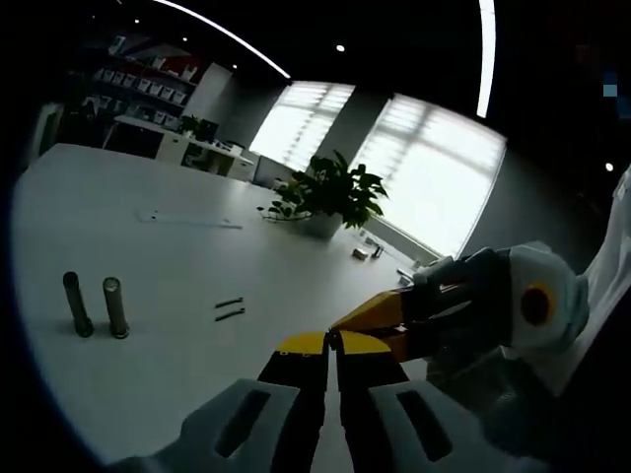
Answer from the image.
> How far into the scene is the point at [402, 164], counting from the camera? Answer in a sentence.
As far as I can tell, the point at [402, 164] is 236 cm from the camera.
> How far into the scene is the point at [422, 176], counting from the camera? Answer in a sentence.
As far as I can tell, the point at [422, 176] is 225 cm from the camera.
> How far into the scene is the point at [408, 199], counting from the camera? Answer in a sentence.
As far as I can tell, the point at [408, 199] is 233 cm from the camera.
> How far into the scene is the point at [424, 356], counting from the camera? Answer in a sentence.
As far as I can tell, the point at [424, 356] is 11 cm from the camera.
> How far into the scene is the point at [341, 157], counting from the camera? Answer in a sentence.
As far as I can tell, the point at [341, 157] is 83 cm from the camera.
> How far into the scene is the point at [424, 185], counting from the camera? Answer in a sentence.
As far as I can tell, the point at [424, 185] is 224 cm from the camera.
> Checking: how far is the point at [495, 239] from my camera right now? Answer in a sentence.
Seen from the camera, the point at [495, 239] lies at a depth of 180 cm.
